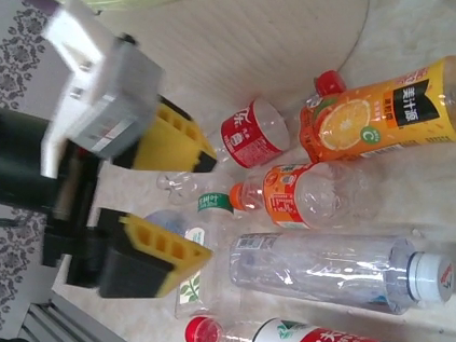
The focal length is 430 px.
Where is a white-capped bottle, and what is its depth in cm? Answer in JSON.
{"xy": [373, 272], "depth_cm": 29.6}
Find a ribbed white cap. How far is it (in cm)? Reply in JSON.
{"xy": [430, 274], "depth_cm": 26.9}
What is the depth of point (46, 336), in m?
0.72
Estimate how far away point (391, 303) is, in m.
0.29
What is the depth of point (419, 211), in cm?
33.0
